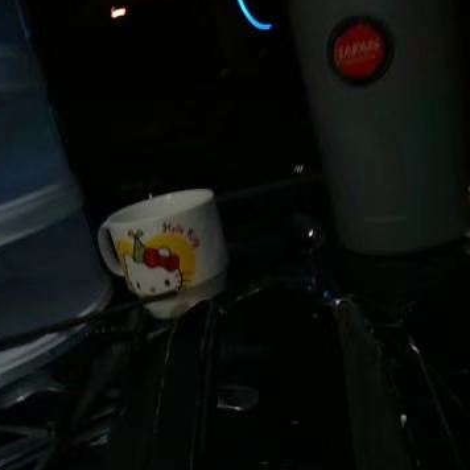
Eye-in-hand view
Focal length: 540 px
In standard image pixel coordinates, would the check x(the red round badge) > x(the mug) pass?
yes
If the mug were in the middle of the frame, which direction, right or left, would the camera turn to put the red round badge there instead?
right
